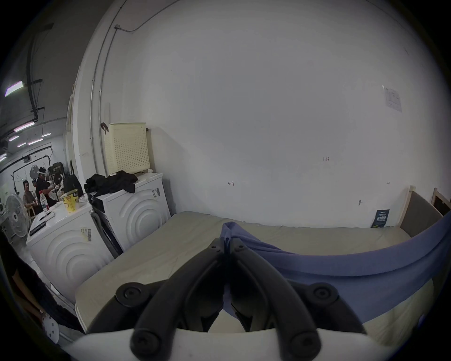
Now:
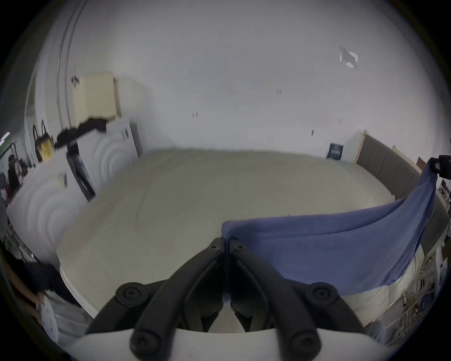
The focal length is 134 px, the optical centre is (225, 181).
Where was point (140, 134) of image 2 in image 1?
[173, 192]
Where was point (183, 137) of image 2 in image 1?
[218, 204]
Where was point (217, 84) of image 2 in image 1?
[257, 149]
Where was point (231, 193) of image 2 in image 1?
hidden
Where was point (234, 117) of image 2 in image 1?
[277, 189]
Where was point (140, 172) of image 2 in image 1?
[168, 238]
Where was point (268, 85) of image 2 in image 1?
[316, 149]
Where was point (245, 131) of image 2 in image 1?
[288, 205]
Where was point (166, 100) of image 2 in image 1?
[201, 162]
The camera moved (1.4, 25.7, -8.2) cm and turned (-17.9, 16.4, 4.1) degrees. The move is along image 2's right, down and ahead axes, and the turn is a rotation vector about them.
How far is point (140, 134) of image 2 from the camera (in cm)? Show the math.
In image 1: (173, 192)
Lens distortion: too large to triangulate
Depth by eye ≈ 108.2 cm
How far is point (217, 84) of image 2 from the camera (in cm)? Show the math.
In image 1: (257, 149)
Lens distortion: too large to triangulate
Depth by eye ≈ 82.8 cm
